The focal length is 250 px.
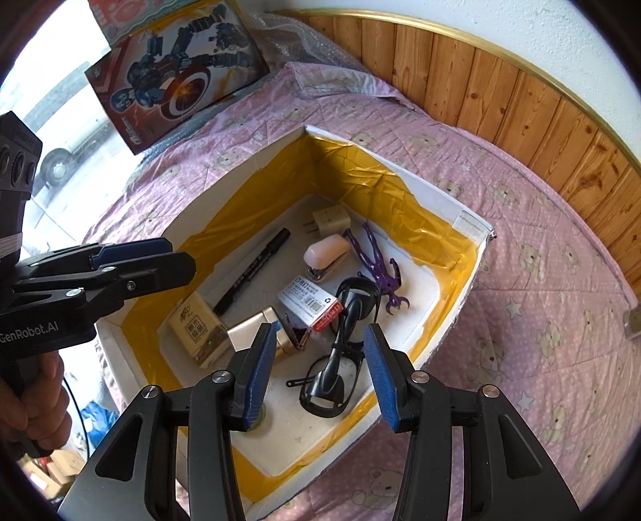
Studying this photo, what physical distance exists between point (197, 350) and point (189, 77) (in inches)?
25.28

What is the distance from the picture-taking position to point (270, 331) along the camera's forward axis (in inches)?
4.44

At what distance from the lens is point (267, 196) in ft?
0.915

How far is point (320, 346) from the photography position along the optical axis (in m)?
0.255

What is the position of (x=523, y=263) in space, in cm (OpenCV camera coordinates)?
(30.7, -0.4, 27.4)

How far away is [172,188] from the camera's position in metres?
0.397

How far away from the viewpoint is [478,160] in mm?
372

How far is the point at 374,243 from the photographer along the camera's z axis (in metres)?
0.291

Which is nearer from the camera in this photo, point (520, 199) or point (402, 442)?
point (402, 442)

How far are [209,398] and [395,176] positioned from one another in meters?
0.224

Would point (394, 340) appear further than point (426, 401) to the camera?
Yes

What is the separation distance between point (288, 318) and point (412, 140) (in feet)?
1.266

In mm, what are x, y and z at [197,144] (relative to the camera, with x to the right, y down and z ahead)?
(-253, -254, 432)

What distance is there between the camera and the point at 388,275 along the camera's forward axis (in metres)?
0.274

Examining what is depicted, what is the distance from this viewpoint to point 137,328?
21.5 cm

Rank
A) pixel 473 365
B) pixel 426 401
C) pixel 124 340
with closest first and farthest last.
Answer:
pixel 426 401
pixel 124 340
pixel 473 365

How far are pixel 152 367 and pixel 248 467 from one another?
0.140 meters

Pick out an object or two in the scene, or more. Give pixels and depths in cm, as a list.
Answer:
- tissue pack (196, 329): 24.5 cm
- toy carton (184, 72): 41.8 cm
- marker (251, 271): 29.3 cm
- binder clip (297, 335): 24.3 cm
- white box (400, 170): 20.5 cm
